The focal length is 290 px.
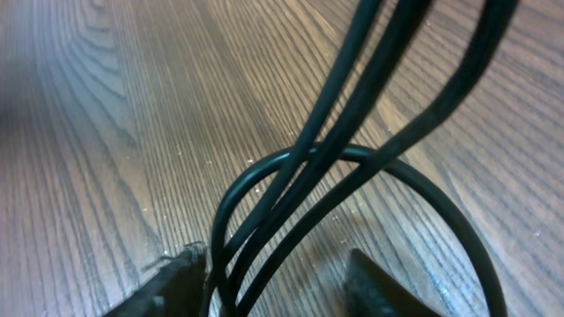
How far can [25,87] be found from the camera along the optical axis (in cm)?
26.2

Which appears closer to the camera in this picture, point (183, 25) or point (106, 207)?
point (106, 207)

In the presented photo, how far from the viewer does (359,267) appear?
0.259 feet

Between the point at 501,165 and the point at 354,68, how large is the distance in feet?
0.331

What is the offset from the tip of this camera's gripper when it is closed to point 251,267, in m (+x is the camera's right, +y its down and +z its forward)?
(-0.015, 0.024, 0.057)

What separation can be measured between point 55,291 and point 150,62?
0.576ft

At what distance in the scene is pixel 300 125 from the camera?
0.183 meters

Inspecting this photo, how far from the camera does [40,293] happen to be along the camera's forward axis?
0.573ft

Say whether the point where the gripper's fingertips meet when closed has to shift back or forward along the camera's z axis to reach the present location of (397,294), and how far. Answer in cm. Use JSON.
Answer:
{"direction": "back", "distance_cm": 3.2}

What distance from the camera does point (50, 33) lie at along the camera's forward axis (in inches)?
11.45

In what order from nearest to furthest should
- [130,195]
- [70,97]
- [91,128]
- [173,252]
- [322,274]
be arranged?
[322,274]
[173,252]
[130,195]
[91,128]
[70,97]

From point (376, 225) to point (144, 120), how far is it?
177mm

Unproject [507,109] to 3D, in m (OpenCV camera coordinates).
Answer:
(0.127, -0.026, 0.158)

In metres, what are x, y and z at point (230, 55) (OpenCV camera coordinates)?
(-0.038, -0.079, 0.222)

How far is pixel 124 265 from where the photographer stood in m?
0.170

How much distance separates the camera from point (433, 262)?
136 millimetres

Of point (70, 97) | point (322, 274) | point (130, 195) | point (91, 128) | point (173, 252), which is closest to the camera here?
point (322, 274)

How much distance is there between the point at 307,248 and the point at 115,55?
9.30 inches

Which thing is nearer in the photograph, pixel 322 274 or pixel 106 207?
pixel 322 274

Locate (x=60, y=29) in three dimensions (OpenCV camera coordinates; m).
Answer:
(-0.224, -0.130, 0.289)

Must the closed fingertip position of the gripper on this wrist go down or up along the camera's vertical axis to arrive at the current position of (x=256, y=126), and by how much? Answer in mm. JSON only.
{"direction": "up", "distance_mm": 55}

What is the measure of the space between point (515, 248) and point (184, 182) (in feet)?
0.591

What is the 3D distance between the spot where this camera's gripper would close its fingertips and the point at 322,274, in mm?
60

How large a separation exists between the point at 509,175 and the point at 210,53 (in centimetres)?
21.3

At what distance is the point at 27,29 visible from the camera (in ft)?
0.994

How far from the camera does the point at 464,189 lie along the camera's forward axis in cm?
14.6

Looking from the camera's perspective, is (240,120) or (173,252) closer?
(173,252)
